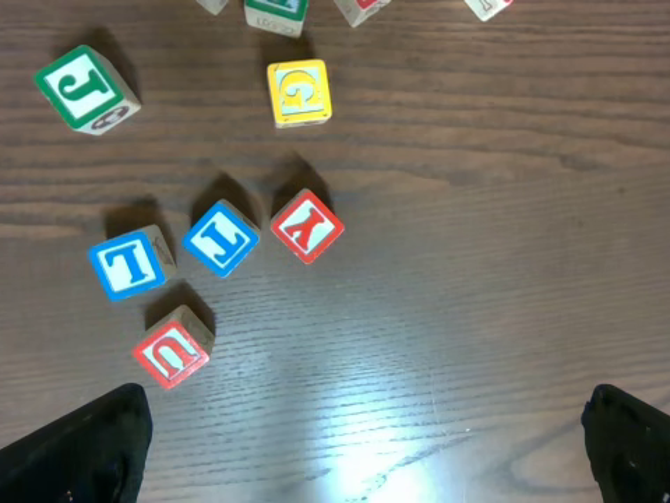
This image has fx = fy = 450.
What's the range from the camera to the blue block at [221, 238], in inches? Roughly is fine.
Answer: 10in
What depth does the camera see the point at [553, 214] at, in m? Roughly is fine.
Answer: 0.30m
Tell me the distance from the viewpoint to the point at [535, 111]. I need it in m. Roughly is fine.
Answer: 0.29m
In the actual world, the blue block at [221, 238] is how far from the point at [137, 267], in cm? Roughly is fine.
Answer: 5cm
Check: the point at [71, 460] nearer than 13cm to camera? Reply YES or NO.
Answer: YES
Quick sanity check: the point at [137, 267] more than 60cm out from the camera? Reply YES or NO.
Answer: NO
